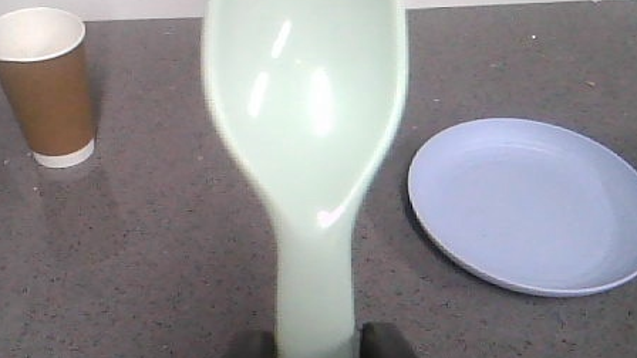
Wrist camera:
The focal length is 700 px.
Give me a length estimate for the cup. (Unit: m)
0.146

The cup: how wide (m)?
0.074

